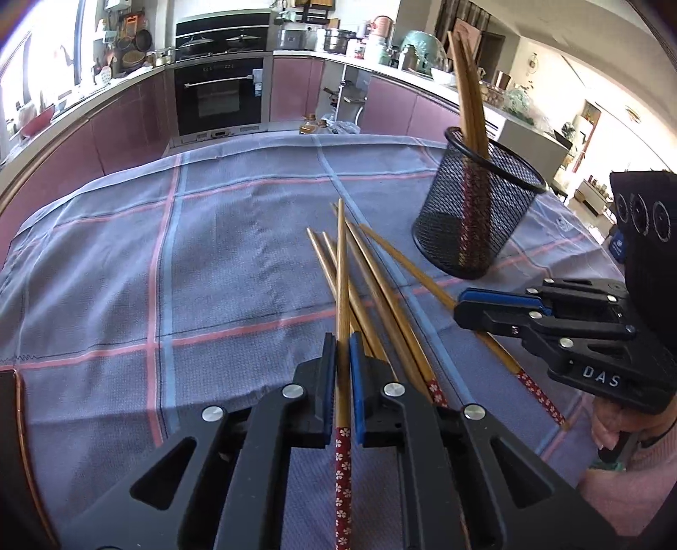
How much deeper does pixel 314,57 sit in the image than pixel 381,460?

150.7cm.

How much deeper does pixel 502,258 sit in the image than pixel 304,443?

15.9cm.

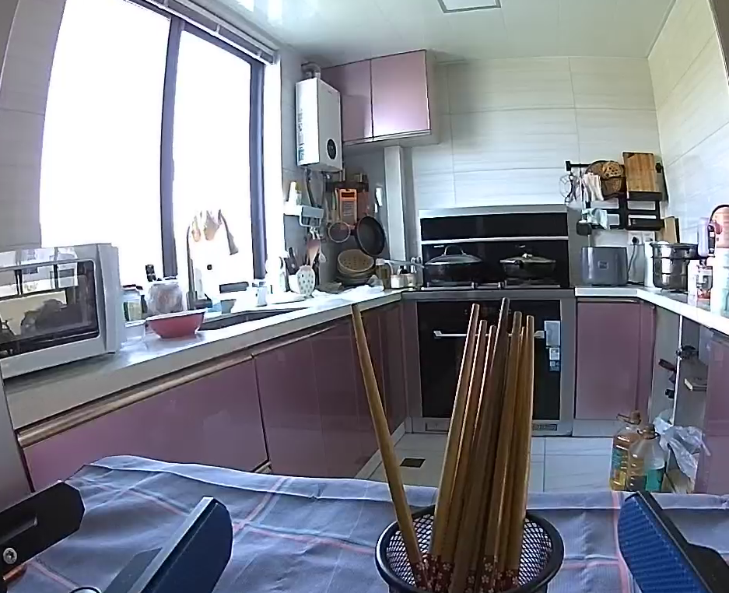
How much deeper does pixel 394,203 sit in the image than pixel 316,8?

90.1cm.

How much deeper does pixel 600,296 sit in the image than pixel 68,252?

129.8cm.

